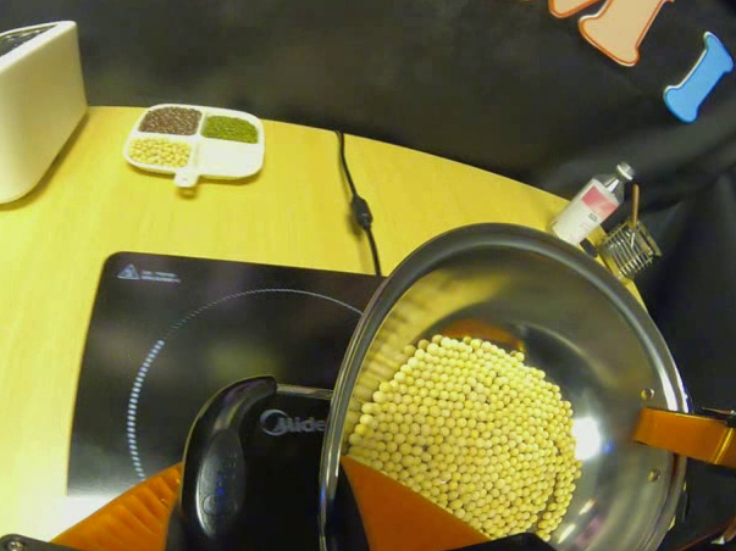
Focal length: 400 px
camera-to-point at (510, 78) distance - 46.3 centimetres
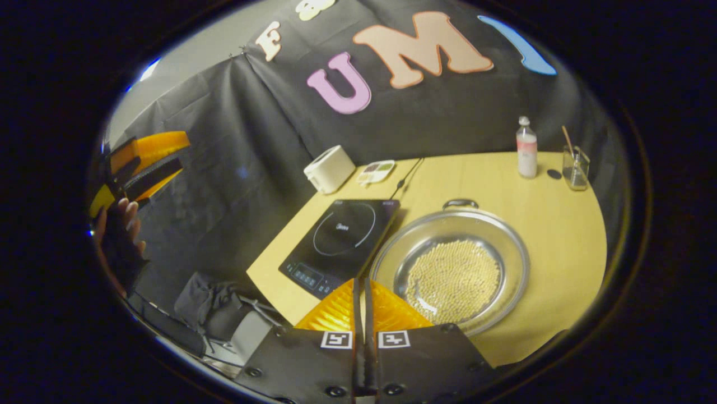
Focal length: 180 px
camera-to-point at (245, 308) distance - 75.5 centimetres
